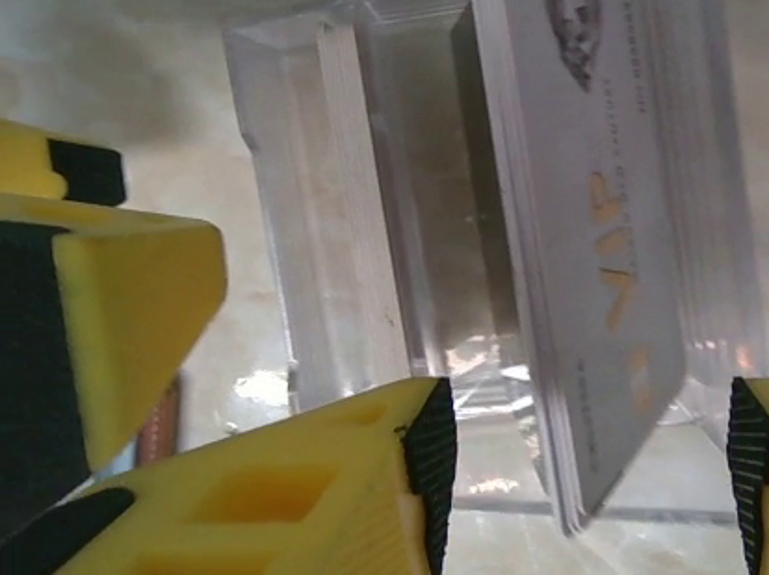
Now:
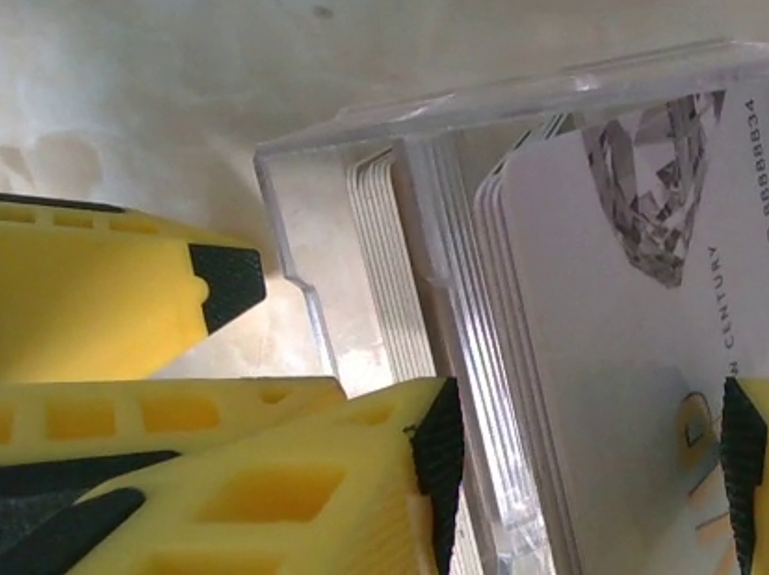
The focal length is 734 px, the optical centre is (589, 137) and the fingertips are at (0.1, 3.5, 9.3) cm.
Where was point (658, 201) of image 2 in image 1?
[576, 28]
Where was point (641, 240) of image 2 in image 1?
[567, 48]
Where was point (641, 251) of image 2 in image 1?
[567, 56]
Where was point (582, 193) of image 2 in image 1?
out of view
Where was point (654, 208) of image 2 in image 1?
[574, 31]
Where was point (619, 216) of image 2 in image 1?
[556, 25]
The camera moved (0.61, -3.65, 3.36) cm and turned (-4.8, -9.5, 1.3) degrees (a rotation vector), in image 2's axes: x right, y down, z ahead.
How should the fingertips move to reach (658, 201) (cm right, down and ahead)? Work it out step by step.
In image 1: (576, 28)
Lens distortion: small
Corrected for the turn = (576, 28) rotated by (4.8, 9.5, -1.3) degrees = (696, -39)
Disparity in y = -39 - 201 = -240 px
Pixels from centre = -39 - 137 = -176 px
Depth = (focal length * move down - pixels from centre * move ahead) / disparity = (734 * (-3.65) - (-176) * 3.36) / (-240) = (-2679.1 - (-591.36)) / (-240) = -2087.74 / (-240) = 8.7 cm
Right of the camera = (x - centre x) * depth / focal length = (658 - 589) * 8.7 / 734 = 0.8 cm
Down from the camera = (y - centre y) * depth / focal length = (201 - 137) * 8.7 / 734 = 0.8 cm
Offset = (right, down, depth) - fingertips = (0.8, 0.8, 8.7) - (0.1, 3.5, 9.3) = (0.7, -2.7, -0.6) cm
Would closing now pinch that exact spot? no
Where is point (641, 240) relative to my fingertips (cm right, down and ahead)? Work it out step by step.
In image 1: (567, 48)
Lens distortion: small
Corrected for the turn = (567, 48) rotated by (4.8, 9.5, -1.3) degrees = (687, -17)
Disparity in y = -17 - 240 = -257 px
Pixels from centre = -17 - 137 = -154 px
Depth = (focal length * move down - pixels from centre * move ahead) / disparity = (734 * (-3.65) - (-154) * 3.36) / (-257) = (-2679.1 - (-517.44)) / (-257) = -2161.66 / (-257) = 8.4 cm
Right of the camera = (x - centre x) * depth / focal length = (641 - 589) * 8.4 / 734 = 0.6 cm
Down from the camera = (y - centre y) * depth / focal length = (240 - 137) * 8.4 / 734 = 1.2 cm
Offset = (right, down, depth) - fingertips = (0.6, 1.2, 8.4) - (0.1, 3.5, 9.3) = (0.5, -2.3, -0.9) cm
Would closing now pinch that exact spot? no
